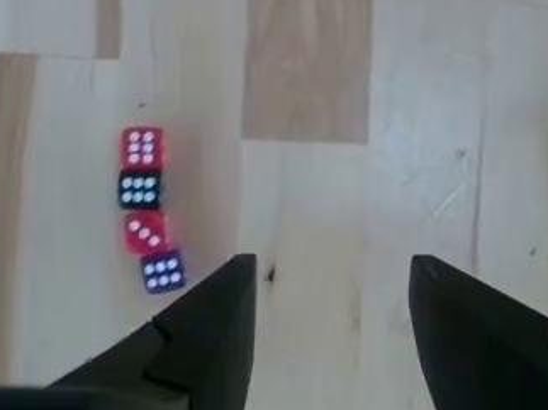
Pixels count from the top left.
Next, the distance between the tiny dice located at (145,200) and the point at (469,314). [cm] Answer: about 13.0 centimetres
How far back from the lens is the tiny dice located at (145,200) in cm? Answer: about 18.6 centimetres
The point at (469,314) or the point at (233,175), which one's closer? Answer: the point at (469,314)
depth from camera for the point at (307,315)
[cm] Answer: about 20.4 centimetres
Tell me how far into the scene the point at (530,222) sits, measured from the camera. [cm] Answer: about 20.8 centimetres
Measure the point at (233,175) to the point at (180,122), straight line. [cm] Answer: about 2.6 centimetres
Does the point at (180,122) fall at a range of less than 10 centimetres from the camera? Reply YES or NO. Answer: NO
